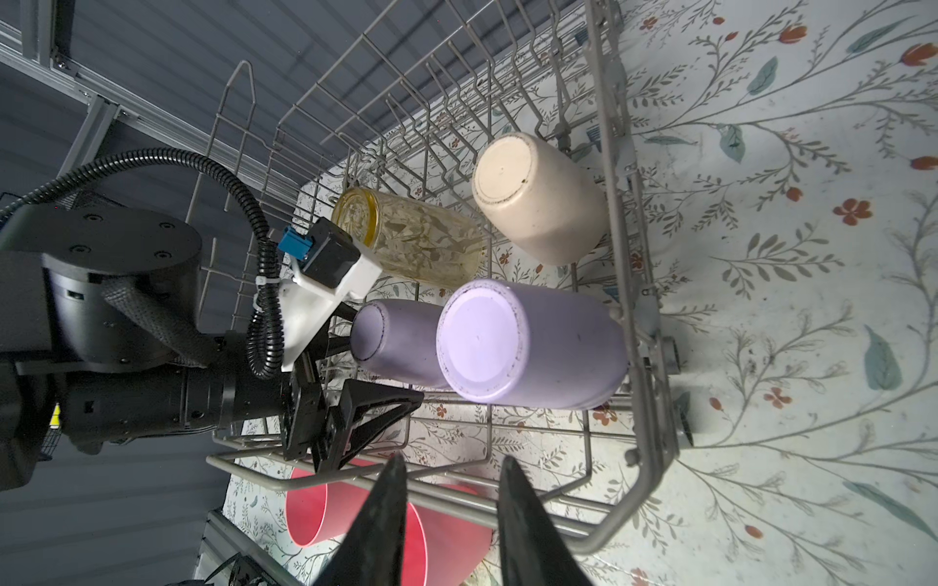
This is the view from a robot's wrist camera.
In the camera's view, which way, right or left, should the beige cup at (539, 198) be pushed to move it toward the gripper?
left
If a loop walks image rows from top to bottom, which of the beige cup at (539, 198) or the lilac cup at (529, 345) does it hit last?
the lilac cup
